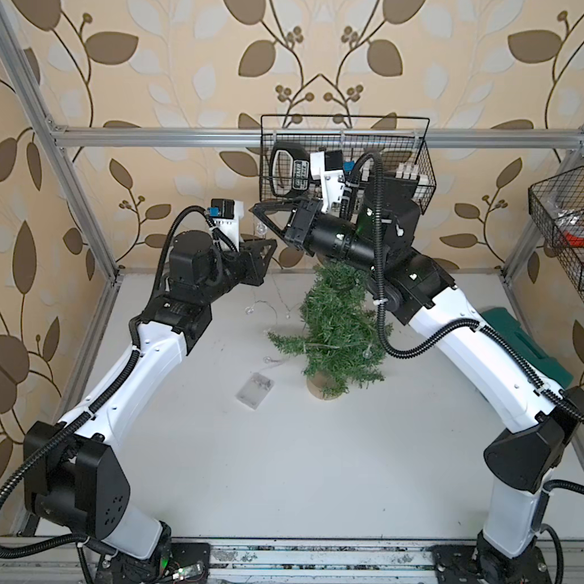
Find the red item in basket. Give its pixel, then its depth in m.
(576, 241), 0.836 m
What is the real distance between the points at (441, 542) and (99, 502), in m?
0.65
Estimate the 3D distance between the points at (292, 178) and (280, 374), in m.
0.45
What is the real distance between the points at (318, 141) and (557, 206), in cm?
51.5
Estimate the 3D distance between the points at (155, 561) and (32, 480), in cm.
31.0
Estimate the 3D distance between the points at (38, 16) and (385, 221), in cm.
78.5
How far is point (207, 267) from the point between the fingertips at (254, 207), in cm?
11.4
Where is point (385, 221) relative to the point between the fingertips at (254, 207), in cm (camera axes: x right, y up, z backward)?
16.3, -4.8, 12.7
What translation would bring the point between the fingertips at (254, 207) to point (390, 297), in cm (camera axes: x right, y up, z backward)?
17.6, -13.7, 10.0
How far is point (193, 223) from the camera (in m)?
1.14
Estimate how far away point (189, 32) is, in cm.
79.5
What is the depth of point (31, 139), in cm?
91.1
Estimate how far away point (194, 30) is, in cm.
79.3
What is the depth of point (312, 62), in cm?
83.8
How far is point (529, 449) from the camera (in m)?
0.46
